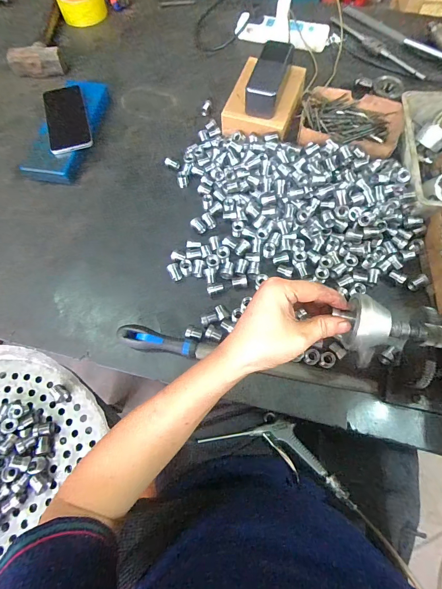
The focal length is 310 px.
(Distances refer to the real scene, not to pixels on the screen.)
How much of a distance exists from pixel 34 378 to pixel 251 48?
0.842m

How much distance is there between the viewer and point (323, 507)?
1.355 feet

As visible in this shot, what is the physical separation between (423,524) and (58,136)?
4.304 feet

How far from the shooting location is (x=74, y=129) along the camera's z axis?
1.952 ft

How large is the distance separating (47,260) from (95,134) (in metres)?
0.276

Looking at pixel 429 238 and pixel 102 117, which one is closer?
pixel 429 238

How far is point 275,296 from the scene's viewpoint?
0.878 feet

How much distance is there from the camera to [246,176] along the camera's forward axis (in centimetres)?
53.3

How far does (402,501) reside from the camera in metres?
0.487

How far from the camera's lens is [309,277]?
48.3cm

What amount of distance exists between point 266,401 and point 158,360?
164 mm

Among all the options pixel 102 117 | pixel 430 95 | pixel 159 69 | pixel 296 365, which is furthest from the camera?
pixel 159 69

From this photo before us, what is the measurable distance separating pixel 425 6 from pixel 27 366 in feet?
7.583

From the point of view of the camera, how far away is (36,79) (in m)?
0.716

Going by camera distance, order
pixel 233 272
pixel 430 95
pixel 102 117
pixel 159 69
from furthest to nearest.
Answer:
pixel 159 69 > pixel 102 117 > pixel 430 95 > pixel 233 272

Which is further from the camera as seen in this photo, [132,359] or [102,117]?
[102,117]

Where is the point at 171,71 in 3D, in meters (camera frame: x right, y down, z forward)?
(-0.113, -0.505, 0.703)

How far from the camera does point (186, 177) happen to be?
56.9 cm

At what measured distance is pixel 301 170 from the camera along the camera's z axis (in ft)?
1.627

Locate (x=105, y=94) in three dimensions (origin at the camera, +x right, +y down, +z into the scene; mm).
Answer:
(-247, -425, 660)

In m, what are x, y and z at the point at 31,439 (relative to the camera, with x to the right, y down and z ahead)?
(-0.268, 0.205, 0.438)

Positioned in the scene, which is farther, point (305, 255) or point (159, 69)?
point (159, 69)

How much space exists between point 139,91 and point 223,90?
0.606ft
